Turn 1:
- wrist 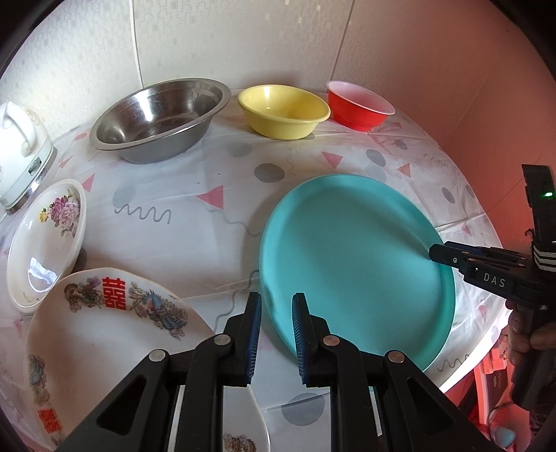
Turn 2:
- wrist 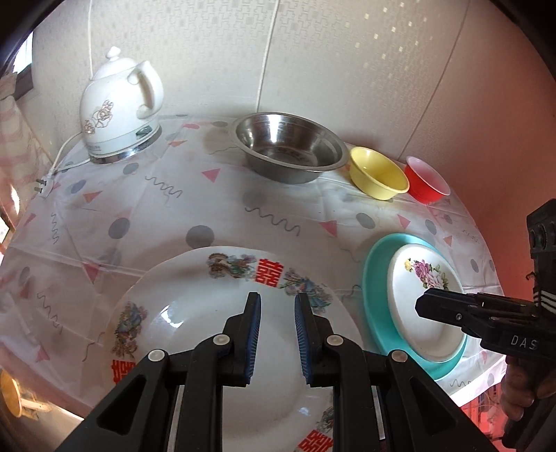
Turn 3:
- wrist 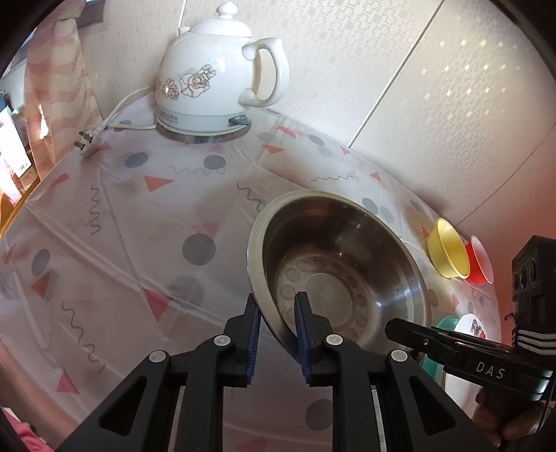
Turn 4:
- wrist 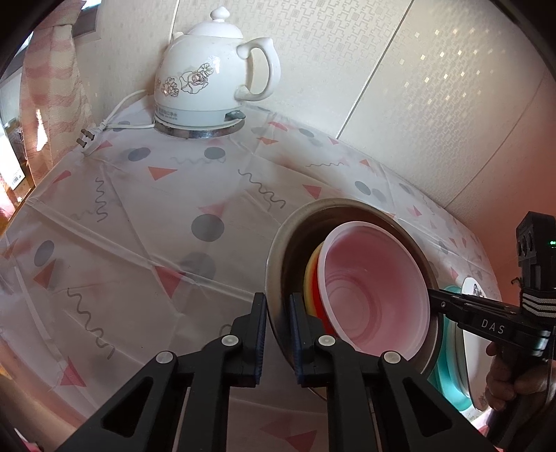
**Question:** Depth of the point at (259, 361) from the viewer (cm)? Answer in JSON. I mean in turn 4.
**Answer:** {"value_cm": 7.3}

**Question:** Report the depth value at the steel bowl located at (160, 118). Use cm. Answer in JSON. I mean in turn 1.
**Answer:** {"value_cm": 23.4}

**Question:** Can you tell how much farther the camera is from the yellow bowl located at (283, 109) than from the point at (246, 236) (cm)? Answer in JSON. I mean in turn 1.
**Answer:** {"value_cm": 9.2}

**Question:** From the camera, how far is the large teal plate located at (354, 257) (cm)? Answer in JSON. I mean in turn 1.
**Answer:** {"value_cm": 17.6}

